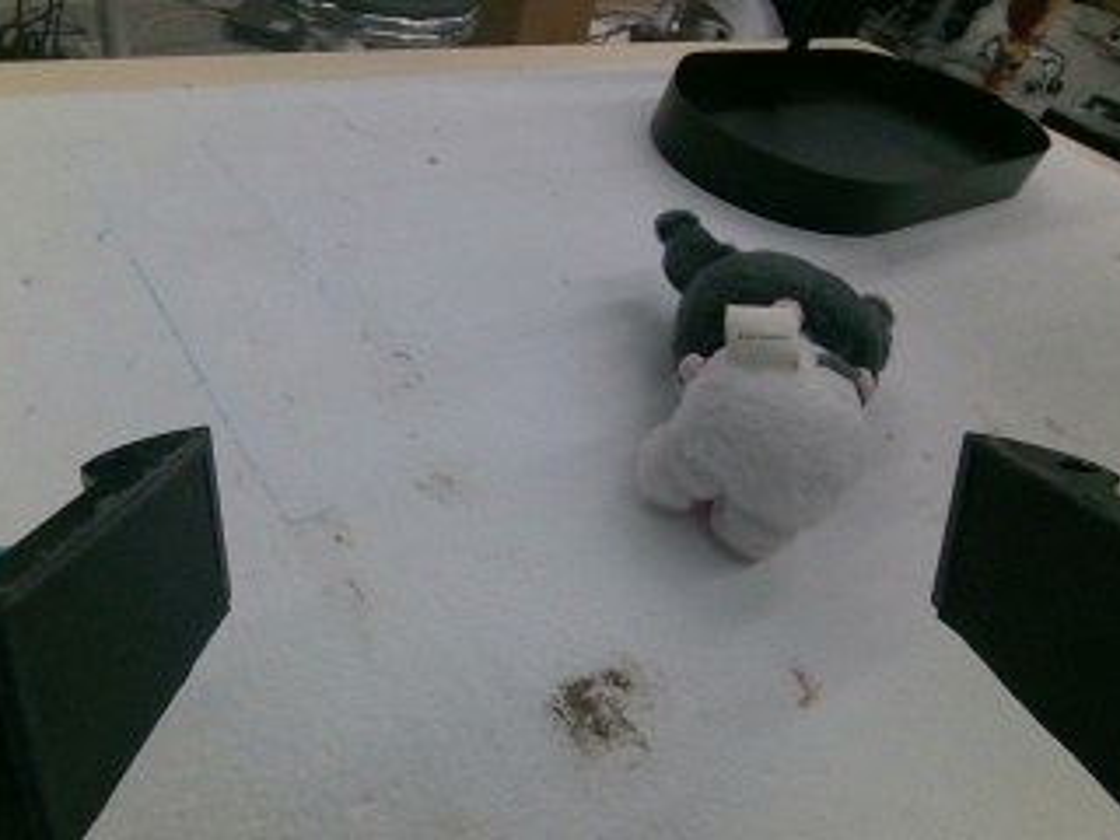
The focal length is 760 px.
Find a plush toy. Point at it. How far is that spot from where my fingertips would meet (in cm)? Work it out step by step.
Where the fingertips would meet: pixel (569, 470), depth ~ 11.4 cm
Plush toy: pixel (754, 453), depth ~ 18.6 cm
Ahead = object depth - fingertip depth = 18.6 - 11.4 = 7.2 cm
Right of the fingertips ~ 5.2 cm
Down from the fingertips ~ 0.1 cm
Straight-line distance = sqrt(ahead**2 + right**2 + down**2) = sqrt(7.2**2 + 5.2**2 + 0.1**2) = 8.9 cm
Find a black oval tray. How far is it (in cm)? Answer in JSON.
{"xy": [841, 141], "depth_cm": 48.3}
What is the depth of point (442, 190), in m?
0.335
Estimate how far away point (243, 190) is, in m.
0.303
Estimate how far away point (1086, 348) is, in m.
0.349
